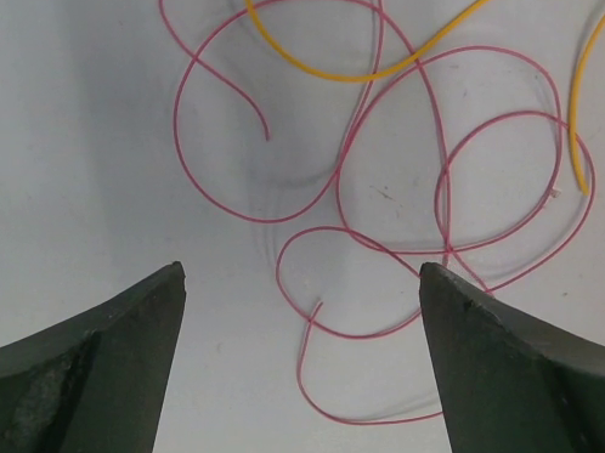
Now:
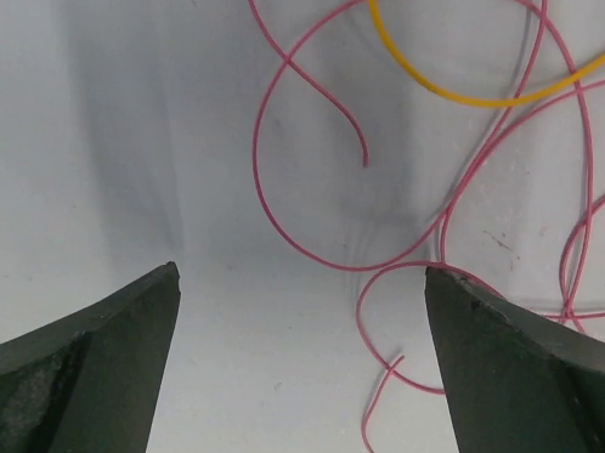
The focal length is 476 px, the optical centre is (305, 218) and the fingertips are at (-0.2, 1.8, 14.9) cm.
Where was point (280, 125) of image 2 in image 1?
[196, 111]
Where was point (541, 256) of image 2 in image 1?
[418, 203]
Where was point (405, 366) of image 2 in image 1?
[323, 315]
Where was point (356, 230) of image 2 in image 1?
[267, 193]
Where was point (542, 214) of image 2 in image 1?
[412, 167]
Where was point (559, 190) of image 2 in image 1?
[421, 146]
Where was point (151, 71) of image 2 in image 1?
[88, 76]
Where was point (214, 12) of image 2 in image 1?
[136, 28]
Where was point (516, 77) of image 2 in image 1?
[373, 59]
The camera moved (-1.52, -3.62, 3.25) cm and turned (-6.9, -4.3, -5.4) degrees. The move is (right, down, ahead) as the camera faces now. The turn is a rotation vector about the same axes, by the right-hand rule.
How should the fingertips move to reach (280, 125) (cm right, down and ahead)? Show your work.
In image 1: (196, 111)
Lens distortion: small
With the camera's turn undone = (196, 111) rotated by (6.9, 4.3, 5.4) degrees = (243, 42)
Parallax in y = 42 − 125 = -83 px
Pixels from centre = 42 − 218 = -176 px
Depth = (focal length × move down − pixels from centre × move ahead) ÷ parallax = (476 × (-3.62) − (-176) × 3.25) ÷ (-83) = (-1723.12 − (-572)) ÷ (-83) = -1151.12 ÷ (-83) = 13.9 cm
Right of the camera = (x − centre x) × depth ÷ focal length = (280 − 305) × 13.9 ÷ 476 = -0.7 cm
Down from the camera = (y − centre y) × depth ÷ focal length = (125 − 218) × 13.9 ÷ 476 = -2.7 cm
From the fingertips = (right, down, depth) − fingertips = (-0.7, -2.7, 13.9) − (-0.2, 1.8, 14.9) = (-0.5, -4.5, -1.0) cm
Between the fingers? no
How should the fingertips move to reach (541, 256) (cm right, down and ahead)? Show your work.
In image 1: (418, 203)
Lens distortion: small
With the camera's turn undone = (418, 203) rotated by (6.9, 4.3, 5.4) degrees = (462, 157)
Parallax in y = 157 − 256 = -99 px
Pixels from centre = 157 − 218 = -61 px
Depth = (focal length × move down − pixels from centre × move ahead) ÷ parallax = (476 × (-3.62) − (-61) × 3.25) ÷ (-99) = (-1723.12 − (-198.25)) ÷ (-99) = -1524.87 ÷ (-99) = 15.4 cm
Right of the camera = (x − centre x) × depth ÷ focal length = (541 − 305) × 15.4 ÷ 476 = 7.6 cm
Down from the camera = (y − centre y) × depth ÷ focal length = (256 − 218) × 15.4 ÷ 476 = 1.2 cm
From the fingertips = (right, down, depth) − fingertips = (7.6, 1.2, 15.4) − (-0.2, 1.8, 14.9) = (7.8, -0.6, 0.5) cm
Between the fingers? no
